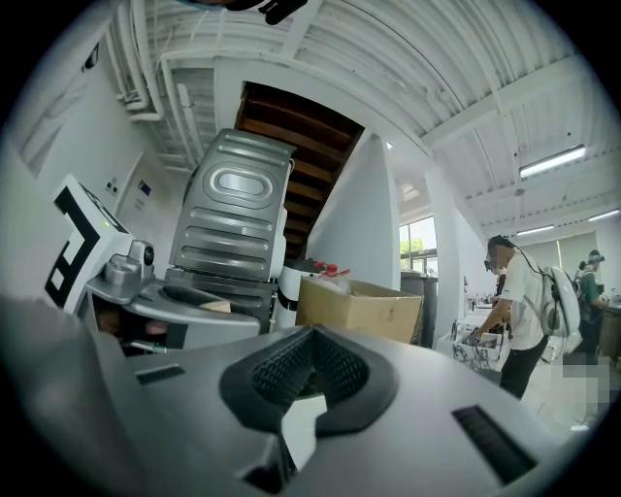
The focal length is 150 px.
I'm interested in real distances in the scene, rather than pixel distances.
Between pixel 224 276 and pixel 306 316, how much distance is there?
47.8 centimetres

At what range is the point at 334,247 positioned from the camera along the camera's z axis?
1.754 m

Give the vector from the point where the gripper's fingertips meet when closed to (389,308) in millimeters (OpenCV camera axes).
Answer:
(339, 196, 471)

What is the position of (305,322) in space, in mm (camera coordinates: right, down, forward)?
(-49, 402, 779)

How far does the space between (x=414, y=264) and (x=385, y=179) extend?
3.661 metres

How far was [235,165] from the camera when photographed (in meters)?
0.658

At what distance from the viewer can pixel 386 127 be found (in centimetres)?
112.9

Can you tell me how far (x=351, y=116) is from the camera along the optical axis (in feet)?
3.578

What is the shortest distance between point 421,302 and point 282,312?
1127 millimetres

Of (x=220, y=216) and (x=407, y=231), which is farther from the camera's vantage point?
(x=407, y=231)

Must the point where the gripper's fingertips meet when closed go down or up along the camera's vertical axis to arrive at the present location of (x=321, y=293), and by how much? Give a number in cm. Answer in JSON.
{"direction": "down", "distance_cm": 15.0}

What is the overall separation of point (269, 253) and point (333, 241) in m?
1.213

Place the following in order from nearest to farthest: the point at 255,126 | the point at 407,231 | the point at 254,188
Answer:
the point at 254,188 < the point at 255,126 < the point at 407,231

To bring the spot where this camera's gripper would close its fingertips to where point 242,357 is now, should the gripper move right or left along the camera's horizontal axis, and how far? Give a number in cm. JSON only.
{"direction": "left", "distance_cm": 2.6}

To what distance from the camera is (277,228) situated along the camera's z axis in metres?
0.721

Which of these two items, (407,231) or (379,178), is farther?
(407,231)

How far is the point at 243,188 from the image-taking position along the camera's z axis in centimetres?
66.4

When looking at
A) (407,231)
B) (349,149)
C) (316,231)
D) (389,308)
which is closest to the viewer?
(389,308)

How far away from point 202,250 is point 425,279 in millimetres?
1860

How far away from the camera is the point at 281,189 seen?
2.476ft

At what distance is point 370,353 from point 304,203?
2.086 m

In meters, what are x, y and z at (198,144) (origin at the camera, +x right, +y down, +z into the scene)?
(-1.444, -1.345, 1.304)

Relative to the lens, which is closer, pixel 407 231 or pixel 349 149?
pixel 349 149

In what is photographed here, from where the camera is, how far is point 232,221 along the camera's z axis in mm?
626

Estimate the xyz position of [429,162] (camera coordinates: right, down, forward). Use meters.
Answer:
(1.454, -1.120, 1.392)

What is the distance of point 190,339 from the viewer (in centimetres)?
6.9

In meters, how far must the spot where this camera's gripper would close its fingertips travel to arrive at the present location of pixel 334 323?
0.514
